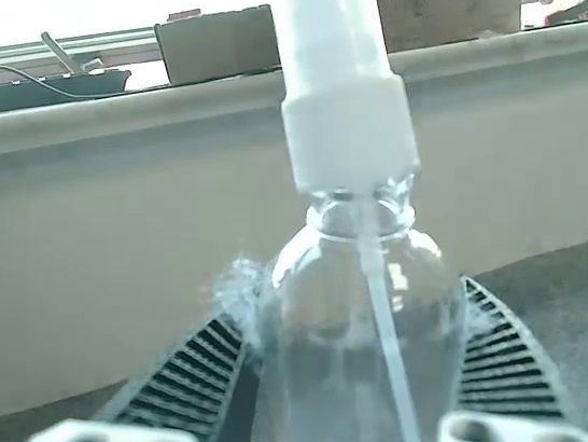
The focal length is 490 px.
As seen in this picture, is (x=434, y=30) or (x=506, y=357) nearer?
(x=506, y=357)

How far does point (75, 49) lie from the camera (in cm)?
72.3

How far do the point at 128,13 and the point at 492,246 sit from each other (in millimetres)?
610

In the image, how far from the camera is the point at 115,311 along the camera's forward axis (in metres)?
0.474

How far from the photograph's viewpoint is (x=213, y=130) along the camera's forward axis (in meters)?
0.452

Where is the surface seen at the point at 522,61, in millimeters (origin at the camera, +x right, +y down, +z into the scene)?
(236, -164, 499)

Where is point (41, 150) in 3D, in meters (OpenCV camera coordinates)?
(-0.214, -0.060, 0.416)

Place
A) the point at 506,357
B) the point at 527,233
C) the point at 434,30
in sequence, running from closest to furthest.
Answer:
the point at 506,357, the point at 434,30, the point at 527,233

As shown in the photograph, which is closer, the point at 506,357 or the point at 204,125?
the point at 506,357

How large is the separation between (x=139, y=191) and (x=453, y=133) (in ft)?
1.081

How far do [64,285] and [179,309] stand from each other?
0.354 feet

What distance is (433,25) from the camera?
0.519 meters

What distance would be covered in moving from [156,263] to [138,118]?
14.6 cm

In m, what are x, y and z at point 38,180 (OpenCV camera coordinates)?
(-0.221, -0.035, 0.426)

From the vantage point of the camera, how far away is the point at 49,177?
16.83 inches

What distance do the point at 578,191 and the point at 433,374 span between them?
1.903 ft

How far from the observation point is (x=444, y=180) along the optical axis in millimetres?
533

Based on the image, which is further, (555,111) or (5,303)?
(555,111)

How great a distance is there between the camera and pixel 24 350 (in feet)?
1.510

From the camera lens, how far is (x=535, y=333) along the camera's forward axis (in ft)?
1.486

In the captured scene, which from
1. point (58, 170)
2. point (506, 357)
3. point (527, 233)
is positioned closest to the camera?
point (506, 357)

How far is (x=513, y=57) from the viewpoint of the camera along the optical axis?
0.489 metres

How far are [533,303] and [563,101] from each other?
0.232m
